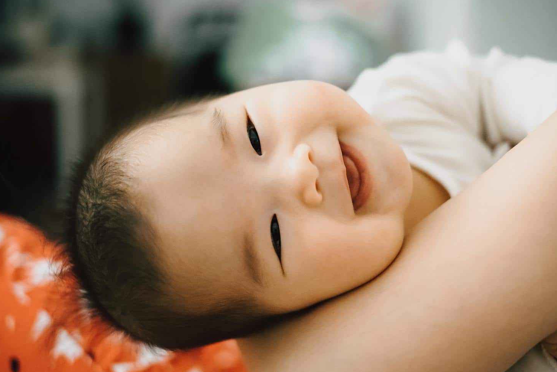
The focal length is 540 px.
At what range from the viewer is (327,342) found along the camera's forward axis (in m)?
0.48

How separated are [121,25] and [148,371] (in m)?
3.32

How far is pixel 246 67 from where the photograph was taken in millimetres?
2836

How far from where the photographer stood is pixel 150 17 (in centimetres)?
374

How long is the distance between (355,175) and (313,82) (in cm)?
12

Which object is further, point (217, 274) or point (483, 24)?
point (483, 24)

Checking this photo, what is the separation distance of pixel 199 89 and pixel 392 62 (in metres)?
2.53

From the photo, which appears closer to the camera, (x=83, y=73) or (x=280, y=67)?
(x=280, y=67)

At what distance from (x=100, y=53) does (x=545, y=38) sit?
8.25ft

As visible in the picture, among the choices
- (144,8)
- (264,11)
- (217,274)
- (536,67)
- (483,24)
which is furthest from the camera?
(144,8)

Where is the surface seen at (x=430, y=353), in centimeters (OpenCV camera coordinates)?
(12, 13, 42)

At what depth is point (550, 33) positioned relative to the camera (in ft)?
7.70

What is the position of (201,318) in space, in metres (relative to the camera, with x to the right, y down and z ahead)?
(-0.09, 0.15, 0.60)

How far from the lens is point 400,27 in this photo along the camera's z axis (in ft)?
9.96

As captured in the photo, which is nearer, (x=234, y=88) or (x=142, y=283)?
(x=142, y=283)

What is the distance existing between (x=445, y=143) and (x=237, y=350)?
1.36ft

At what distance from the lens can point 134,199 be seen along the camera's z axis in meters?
0.59

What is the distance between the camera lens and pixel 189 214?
570 mm

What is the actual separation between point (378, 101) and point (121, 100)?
9.13ft

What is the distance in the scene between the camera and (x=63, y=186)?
2.57ft

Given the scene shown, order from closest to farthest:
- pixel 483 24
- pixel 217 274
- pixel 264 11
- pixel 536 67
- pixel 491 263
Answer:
pixel 491 263 → pixel 217 274 → pixel 536 67 → pixel 483 24 → pixel 264 11

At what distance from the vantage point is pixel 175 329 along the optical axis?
616mm

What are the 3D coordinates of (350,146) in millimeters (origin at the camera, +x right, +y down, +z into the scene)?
(86, -47, 640)
